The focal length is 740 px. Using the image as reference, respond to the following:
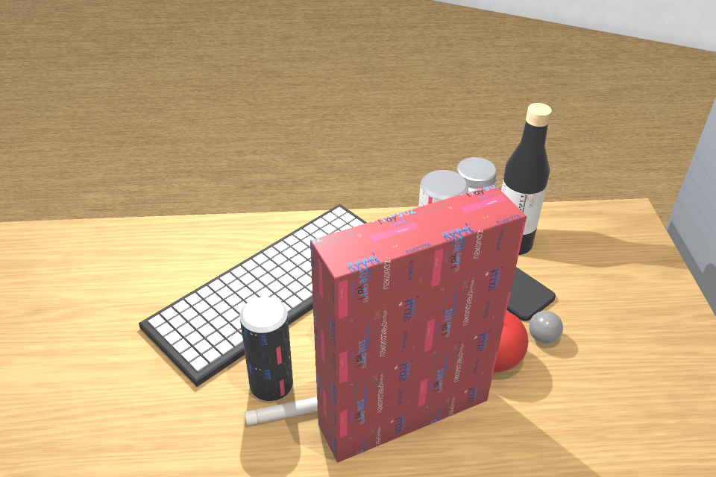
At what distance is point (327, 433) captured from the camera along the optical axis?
835mm

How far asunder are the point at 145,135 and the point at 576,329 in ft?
6.42

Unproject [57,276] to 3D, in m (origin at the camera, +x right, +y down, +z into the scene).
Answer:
(-0.425, 0.053, 1.044)

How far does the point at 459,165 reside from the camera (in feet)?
3.51

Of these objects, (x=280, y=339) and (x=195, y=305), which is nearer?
(x=280, y=339)

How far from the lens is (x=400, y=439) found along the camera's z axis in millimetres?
854

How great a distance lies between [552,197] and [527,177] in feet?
4.60

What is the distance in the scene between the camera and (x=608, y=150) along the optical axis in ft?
8.31

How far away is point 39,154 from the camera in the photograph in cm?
248.3

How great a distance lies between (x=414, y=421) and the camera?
847 mm

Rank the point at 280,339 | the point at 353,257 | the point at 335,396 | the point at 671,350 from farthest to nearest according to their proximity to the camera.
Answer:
the point at 671,350
the point at 280,339
the point at 335,396
the point at 353,257

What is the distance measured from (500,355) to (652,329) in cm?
24.3

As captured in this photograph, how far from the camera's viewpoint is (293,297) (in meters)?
0.99

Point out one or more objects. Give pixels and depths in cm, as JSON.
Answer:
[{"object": "can", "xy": [267, 348], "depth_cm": 82.0}, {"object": "keyboard", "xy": [218, 303], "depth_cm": 98.9}]

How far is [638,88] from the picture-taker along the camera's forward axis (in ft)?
9.33

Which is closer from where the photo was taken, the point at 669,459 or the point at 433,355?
the point at 433,355

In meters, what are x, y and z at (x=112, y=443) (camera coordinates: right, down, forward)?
(-0.281, 0.235, 0.845)

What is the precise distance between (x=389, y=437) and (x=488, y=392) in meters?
0.13
